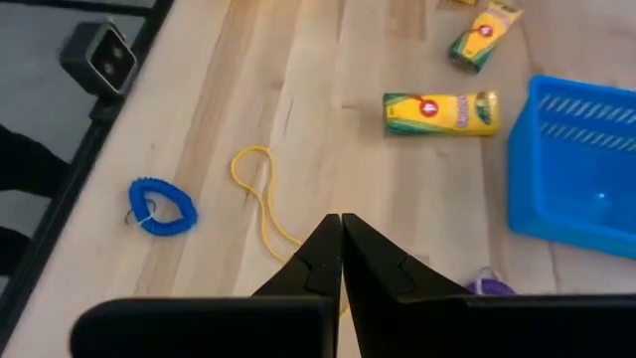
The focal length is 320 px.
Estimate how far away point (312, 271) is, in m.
0.07
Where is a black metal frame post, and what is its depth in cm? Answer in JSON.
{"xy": [14, 298], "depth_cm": 22.3}
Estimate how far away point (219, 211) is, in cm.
25.4
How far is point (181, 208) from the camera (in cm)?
24.4
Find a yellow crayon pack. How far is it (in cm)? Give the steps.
Pixel: (464, 114)
Opposite edges: (385, 113), (499, 113)
Size in pixels = 499 - 385 = 114 px
Real size ≈ 9.6 cm
Depth = focal length * real size / size in pixels = 320 * 9.6 / 114 = 26.9 cm
